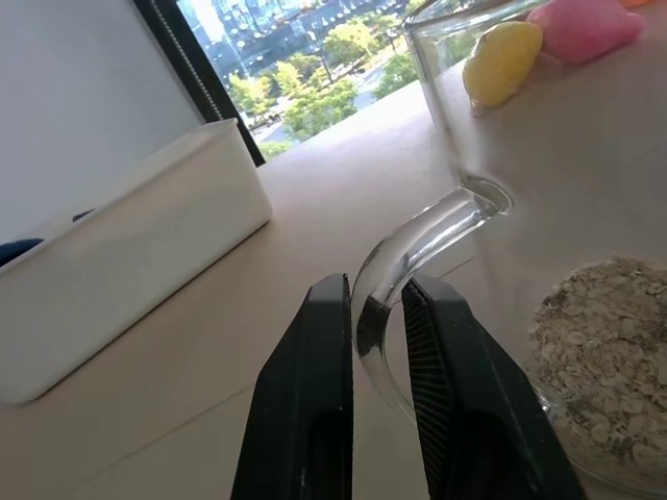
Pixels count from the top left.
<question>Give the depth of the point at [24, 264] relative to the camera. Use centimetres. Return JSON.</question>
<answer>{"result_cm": 24.5}</answer>
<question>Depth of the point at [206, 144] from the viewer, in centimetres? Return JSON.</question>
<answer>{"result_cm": 29.7}</answer>
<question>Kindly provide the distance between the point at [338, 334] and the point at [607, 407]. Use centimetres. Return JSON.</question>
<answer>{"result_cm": 8.0}</answer>
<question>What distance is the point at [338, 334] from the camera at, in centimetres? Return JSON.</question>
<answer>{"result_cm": 7.0}</answer>
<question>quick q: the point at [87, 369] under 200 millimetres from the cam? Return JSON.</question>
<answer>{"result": false}</answer>
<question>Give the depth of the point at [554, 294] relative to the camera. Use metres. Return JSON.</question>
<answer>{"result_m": 0.131}</answer>
